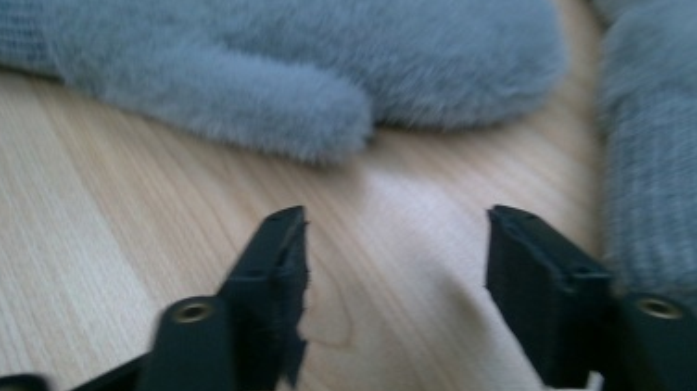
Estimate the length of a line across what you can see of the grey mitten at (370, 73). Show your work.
Real size ≈ 18.5 cm
Opposite edges: (39, 73), (558, 73)
Size in pixels = 558 - 39 = 519 px
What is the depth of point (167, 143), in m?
0.140
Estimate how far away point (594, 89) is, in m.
0.153
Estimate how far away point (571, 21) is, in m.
0.172
